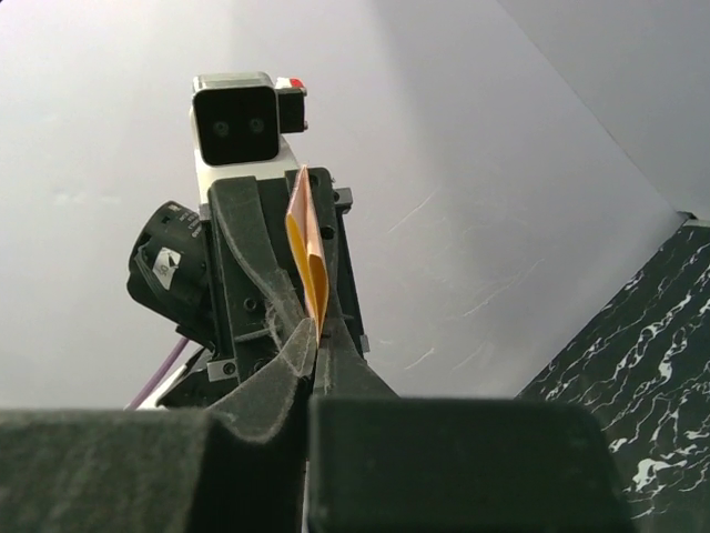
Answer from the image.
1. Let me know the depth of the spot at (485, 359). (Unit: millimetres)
810 millimetres
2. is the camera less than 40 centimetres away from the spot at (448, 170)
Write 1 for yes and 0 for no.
0
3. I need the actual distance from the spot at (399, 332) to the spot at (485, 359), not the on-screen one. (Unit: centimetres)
15.6 centimetres
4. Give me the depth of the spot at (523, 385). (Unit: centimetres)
78.4 centimetres
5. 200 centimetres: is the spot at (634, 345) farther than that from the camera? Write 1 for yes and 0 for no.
0
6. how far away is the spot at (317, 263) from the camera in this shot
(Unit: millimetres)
127 millimetres
